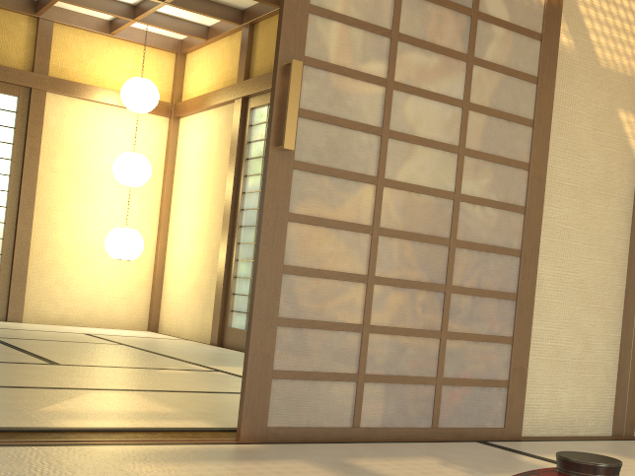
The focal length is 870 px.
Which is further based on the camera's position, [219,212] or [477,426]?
[219,212]

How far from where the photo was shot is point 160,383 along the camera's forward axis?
4.34 meters

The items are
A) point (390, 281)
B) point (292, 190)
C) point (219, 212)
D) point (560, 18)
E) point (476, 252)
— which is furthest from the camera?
point (219, 212)

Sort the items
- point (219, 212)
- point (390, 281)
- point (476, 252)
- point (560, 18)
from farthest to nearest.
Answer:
1. point (219, 212)
2. point (560, 18)
3. point (476, 252)
4. point (390, 281)

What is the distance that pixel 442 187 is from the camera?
337cm

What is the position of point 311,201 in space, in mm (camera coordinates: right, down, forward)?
(-22, -126, 3056)

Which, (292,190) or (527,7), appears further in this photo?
(527,7)

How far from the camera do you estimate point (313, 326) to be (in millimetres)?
3050

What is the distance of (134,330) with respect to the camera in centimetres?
885

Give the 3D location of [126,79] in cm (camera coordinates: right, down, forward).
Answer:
(-192, -159, 897)

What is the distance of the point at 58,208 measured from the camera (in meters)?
8.60

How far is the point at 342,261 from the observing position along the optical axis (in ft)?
10.3

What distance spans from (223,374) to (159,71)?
4.89 metres

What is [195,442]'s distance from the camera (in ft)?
9.16

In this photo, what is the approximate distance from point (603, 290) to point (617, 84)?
0.96 m

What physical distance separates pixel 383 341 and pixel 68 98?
6.30 meters

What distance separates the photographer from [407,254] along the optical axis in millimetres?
3281

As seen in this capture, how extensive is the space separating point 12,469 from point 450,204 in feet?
6.25

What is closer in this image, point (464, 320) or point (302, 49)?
point (302, 49)

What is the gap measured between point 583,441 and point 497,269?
34.4 inches

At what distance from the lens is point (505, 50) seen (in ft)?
11.6

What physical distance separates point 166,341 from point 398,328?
15.5 ft

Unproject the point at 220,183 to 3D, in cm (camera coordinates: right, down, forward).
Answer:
(-90, -50, 819)
